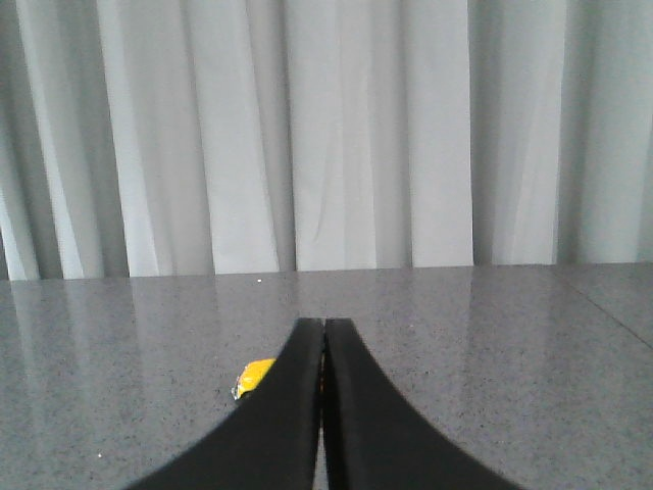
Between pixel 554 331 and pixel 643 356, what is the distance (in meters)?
0.086

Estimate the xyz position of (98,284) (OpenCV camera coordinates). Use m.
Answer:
(-0.336, 0.076, 0.757)

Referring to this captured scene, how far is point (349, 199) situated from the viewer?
2.513ft

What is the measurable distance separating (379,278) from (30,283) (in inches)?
20.86

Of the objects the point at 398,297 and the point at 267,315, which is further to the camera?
the point at 398,297

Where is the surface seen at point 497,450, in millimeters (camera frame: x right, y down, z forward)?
(130, 162, 377)

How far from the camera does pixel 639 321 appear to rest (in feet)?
1.912

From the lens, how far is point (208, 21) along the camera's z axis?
27.57 inches

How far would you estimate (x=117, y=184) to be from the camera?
0.782 m

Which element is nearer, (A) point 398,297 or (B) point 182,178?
(A) point 398,297

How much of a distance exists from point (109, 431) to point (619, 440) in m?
0.399

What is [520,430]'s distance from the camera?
0.399 meters

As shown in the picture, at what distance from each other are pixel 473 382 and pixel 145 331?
1.210 feet

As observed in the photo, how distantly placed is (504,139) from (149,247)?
56.6cm

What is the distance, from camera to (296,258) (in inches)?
31.94

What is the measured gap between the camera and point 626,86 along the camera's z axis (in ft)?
2.332

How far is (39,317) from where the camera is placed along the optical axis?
0.632m

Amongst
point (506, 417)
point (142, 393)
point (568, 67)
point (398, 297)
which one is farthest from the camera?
point (568, 67)

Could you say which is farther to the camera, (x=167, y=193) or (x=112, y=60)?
(x=167, y=193)

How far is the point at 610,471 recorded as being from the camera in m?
0.353

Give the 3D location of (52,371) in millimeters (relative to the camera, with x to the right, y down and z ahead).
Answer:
(-267, 136, 501)

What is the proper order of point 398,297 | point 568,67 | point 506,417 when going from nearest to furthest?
point 506,417, point 398,297, point 568,67

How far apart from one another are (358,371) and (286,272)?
2.316 feet
